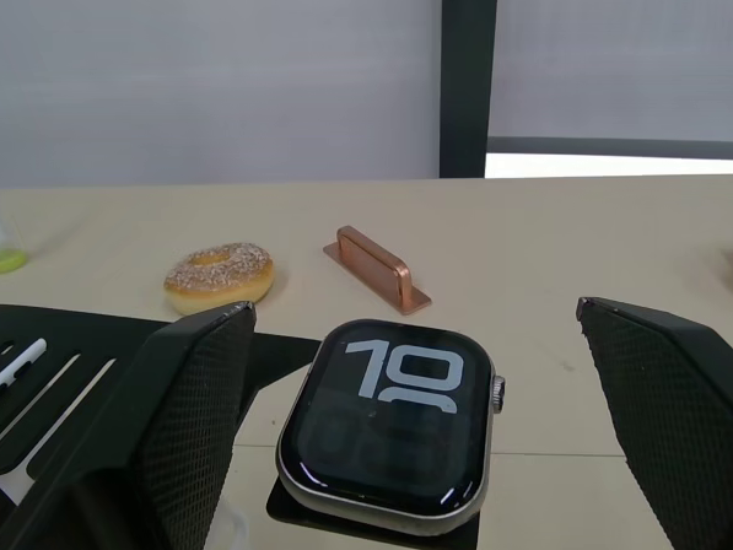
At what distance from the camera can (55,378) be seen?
0.360 feet

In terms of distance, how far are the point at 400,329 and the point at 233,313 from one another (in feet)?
0.135

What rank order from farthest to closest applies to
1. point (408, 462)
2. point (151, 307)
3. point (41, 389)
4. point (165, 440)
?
point (151, 307)
point (41, 389)
point (408, 462)
point (165, 440)

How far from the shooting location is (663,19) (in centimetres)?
67.6

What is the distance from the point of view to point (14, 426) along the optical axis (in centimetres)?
10.2

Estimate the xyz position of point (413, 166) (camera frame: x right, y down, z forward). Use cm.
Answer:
(8.0, -18.7, 83.4)

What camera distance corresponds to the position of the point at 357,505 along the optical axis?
0.268 feet

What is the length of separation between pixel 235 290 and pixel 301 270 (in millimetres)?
77

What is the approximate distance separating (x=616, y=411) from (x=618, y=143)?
815 millimetres

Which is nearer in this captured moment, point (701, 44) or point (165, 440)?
point (165, 440)

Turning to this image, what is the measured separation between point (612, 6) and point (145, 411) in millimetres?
827

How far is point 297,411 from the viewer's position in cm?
9.8

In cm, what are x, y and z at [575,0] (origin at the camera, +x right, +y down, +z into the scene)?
(29.9, -39.4, 67.9)

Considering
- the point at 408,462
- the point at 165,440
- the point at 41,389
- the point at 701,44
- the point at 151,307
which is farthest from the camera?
the point at 701,44

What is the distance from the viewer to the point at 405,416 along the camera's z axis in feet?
0.308

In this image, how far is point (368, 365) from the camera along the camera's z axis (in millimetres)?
106

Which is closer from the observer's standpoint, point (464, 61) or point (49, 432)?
point (49, 432)

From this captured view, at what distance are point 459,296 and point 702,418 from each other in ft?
1.144

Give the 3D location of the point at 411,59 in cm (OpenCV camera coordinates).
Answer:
(7.0, -33.4, 74.1)

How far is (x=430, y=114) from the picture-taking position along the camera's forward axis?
2.577 ft

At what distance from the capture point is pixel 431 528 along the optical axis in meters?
0.079

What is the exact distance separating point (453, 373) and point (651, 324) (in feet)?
0.129

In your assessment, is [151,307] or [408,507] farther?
[151,307]
